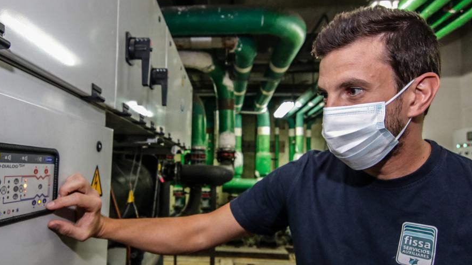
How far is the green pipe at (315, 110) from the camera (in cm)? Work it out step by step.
Edge pixels: (305, 117), (324, 103)
Physical size: about 39.5 cm
Size in pixels = sqrt((324 - 305)^2 + (117 - 103)^2) = 24 px
Focal length: about 290 px
Distance from the camera = focal length * physical size / size in pixels = 290 * 39.5 / 24 = 477.3 cm
